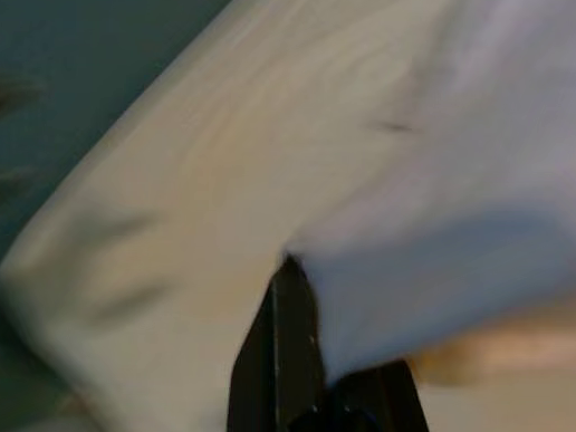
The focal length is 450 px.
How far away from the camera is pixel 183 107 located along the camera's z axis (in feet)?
1.685

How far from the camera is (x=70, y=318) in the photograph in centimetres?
36.4

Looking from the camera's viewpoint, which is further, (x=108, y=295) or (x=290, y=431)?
(x=108, y=295)

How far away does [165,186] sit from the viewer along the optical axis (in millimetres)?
425

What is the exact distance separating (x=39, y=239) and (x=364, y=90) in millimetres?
345

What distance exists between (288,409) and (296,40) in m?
0.511

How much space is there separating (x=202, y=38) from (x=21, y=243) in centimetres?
34.1

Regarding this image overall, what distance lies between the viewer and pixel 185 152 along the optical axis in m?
0.452

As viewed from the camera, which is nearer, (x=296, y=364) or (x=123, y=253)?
(x=296, y=364)

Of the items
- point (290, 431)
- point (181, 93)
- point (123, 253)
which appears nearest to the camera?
point (290, 431)

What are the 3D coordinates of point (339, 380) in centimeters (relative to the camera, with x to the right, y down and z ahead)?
(0.8, 2.6, 7.3)

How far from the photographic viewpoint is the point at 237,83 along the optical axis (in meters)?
0.508

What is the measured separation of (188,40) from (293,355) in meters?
0.580

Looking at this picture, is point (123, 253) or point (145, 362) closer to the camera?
point (145, 362)

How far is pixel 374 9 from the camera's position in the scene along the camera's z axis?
503 millimetres

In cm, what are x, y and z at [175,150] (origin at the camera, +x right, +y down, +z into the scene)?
(-11.5, -6.7, 46.2)

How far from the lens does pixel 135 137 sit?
19.83 inches

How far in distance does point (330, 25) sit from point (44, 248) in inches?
15.28

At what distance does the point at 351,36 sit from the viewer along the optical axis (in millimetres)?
482

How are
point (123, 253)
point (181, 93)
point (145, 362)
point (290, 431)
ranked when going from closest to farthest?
point (290, 431) < point (145, 362) < point (123, 253) < point (181, 93)

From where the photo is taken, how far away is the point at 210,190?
397 mm

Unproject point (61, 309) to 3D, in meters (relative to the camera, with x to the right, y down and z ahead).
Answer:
(-0.191, 0.079, 0.375)
